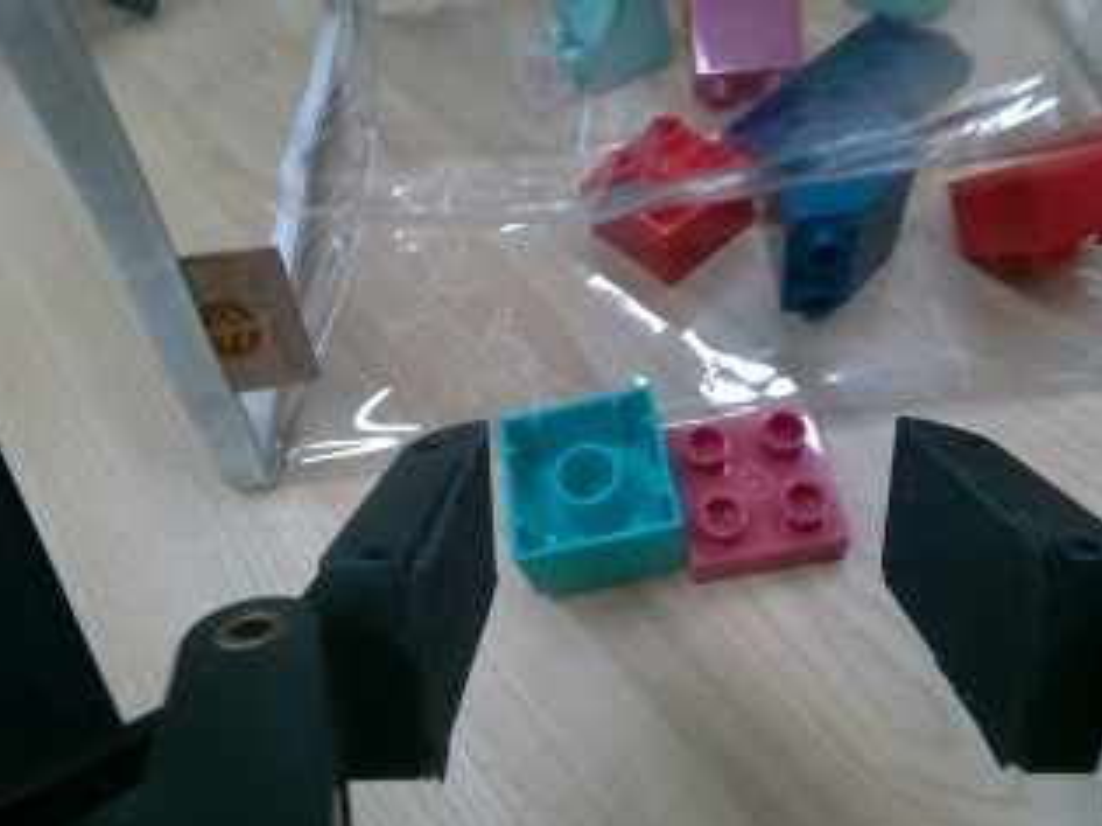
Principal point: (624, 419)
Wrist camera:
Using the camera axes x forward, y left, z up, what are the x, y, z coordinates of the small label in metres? [0.148, 0.075, 0.025]
